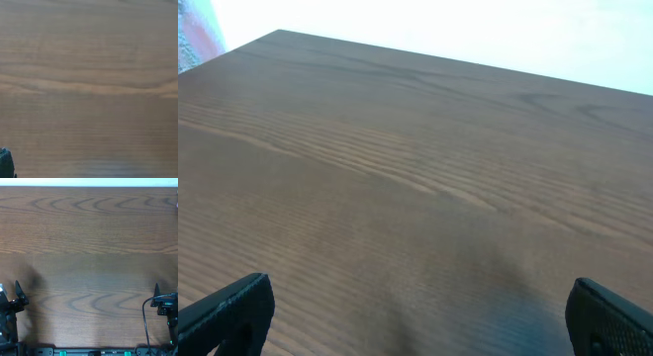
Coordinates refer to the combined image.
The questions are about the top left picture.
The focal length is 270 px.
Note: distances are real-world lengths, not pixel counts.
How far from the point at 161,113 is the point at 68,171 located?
0.12 m

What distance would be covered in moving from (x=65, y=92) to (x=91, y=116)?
0.159 feet

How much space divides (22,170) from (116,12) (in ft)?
1.02

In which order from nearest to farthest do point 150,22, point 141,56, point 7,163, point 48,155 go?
1. point 7,163
2. point 48,155
3. point 141,56
4. point 150,22

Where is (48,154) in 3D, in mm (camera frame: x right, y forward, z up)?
(-37, 278, -63)

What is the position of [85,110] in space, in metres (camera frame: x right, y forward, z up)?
(-0.002, 0.314, -0.024)

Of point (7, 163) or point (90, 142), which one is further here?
point (90, 142)

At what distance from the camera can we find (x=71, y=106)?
0.32 metres

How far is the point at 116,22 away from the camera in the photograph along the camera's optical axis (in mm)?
447

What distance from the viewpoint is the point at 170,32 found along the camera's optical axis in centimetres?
42.0

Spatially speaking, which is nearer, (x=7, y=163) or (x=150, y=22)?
(x=7, y=163)

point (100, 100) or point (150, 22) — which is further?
point (150, 22)

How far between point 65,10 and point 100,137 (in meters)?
0.28

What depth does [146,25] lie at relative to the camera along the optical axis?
439 millimetres

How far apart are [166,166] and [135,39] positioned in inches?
8.51

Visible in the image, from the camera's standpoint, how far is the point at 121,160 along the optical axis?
26.6 centimetres

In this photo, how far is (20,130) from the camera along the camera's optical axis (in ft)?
0.99

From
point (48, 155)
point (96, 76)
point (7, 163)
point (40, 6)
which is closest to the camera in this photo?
point (7, 163)

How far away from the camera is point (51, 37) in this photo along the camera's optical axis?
42.2cm

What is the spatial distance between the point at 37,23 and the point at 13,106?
176 mm

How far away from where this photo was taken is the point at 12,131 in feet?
0.99

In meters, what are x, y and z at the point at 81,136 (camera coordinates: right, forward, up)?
(-0.007, 0.290, -0.049)

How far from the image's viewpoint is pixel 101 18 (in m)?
0.46
